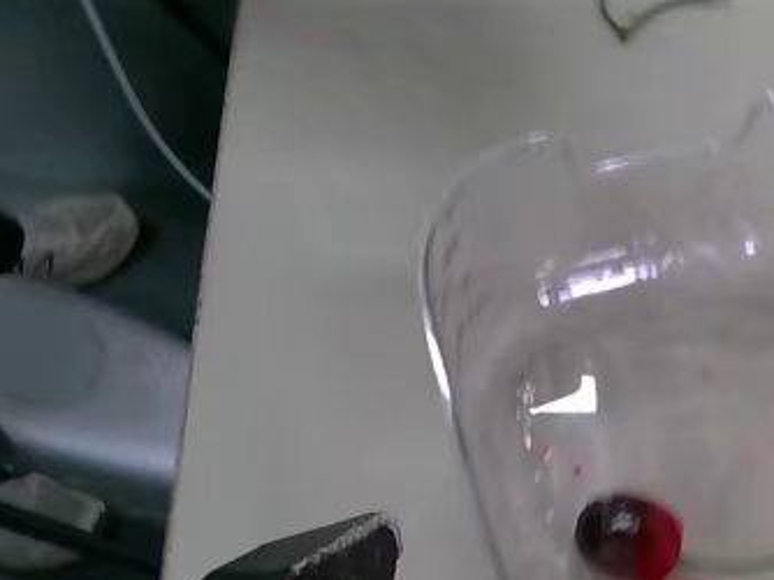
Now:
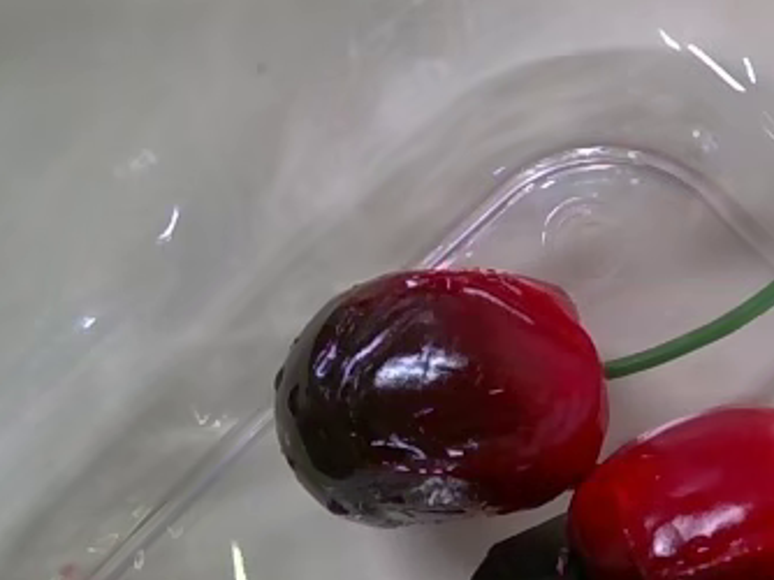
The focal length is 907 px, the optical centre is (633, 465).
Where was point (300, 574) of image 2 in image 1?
[595, 454]
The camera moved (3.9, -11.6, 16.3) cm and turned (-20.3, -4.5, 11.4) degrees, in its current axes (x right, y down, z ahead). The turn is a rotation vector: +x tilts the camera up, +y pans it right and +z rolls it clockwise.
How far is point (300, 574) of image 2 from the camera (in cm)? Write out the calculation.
In image 1: (595, 454)
Lens distortion: small
With the camera's turn undone = (595, 454) rotated by (20.3, 4.5, -11.4) degrees = (631, 120)
Disparity in y = 120 - 574 = -454 px
Pixels from centre = 120 - 465 = -345 px
Depth = (focal length * move down - pixels from centre * move ahead) / disparity = (907 * (-11.6) - (-345) * 16.3) / (-454) = (-10521.2 - (-5623.5)) / (-454) = -4897.7 / (-454) = 10.8 cm
